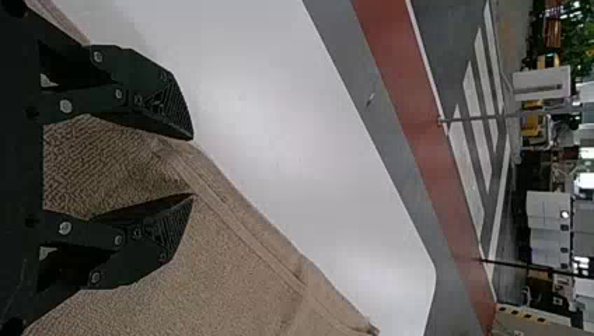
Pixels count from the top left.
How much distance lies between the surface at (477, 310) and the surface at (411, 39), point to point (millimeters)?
4126 millimeters or so.
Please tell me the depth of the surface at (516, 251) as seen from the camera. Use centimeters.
Maybe 688.1 centimeters.
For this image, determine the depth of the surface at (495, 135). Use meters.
5.417 meters, roughly.
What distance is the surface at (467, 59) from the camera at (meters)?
4.069 meters.
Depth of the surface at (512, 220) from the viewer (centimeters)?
Looks like 661.8 centimeters.
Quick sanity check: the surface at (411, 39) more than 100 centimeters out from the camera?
Yes.
